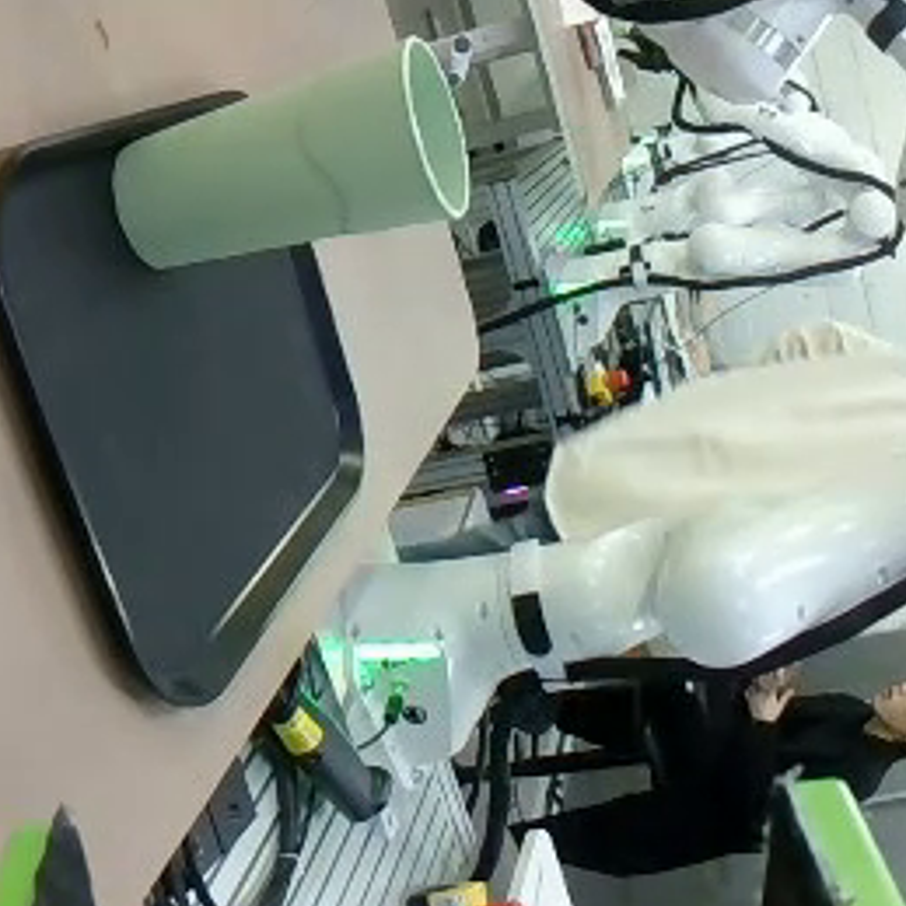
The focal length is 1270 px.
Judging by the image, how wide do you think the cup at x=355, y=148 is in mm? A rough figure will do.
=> About 70 millimeters.
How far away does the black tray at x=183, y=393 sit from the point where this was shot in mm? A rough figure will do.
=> About 630 millimeters.
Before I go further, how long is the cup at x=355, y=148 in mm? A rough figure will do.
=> About 173 millimeters.
